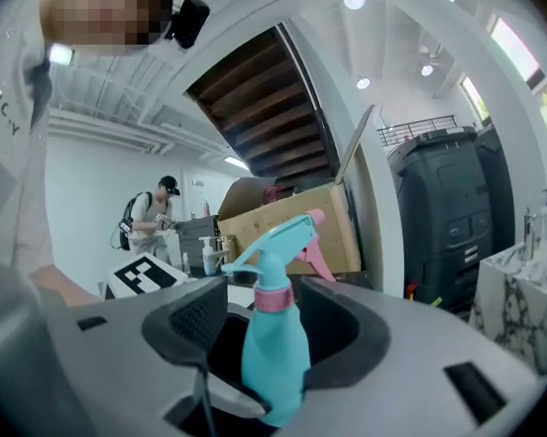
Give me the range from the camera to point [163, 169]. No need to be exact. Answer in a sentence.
From the lens, point [163, 169] is about 215 cm away.
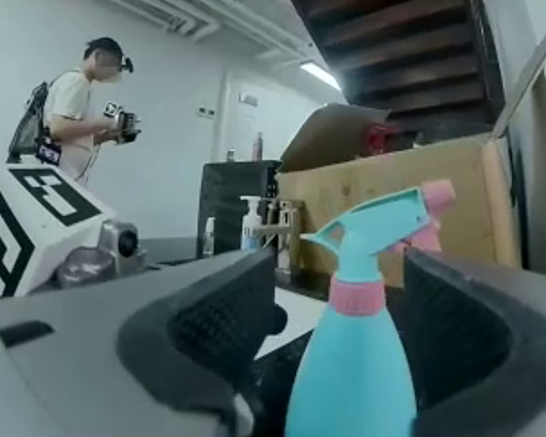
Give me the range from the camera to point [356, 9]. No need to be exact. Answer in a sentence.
From the lens, point [356, 9] is about 149 cm away.
